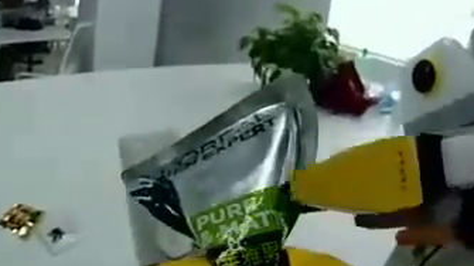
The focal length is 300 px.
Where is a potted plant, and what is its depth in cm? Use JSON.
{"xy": [303, 45], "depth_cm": 100.9}
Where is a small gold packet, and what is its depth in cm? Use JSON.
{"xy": [20, 220], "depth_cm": 32.6}
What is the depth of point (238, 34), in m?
3.09
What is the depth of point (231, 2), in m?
3.08
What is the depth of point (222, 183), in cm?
11.8
